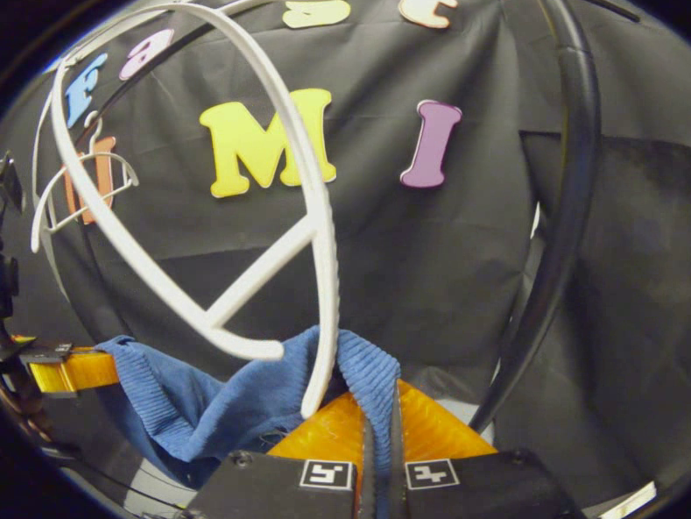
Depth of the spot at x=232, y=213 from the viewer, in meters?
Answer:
0.741 m
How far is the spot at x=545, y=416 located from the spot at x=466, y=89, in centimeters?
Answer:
113.5 cm
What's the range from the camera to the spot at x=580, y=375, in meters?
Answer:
0.460 m
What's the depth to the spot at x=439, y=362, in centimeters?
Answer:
108.1 cm
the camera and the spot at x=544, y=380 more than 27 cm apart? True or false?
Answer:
true
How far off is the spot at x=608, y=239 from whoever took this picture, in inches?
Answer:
15.6 in
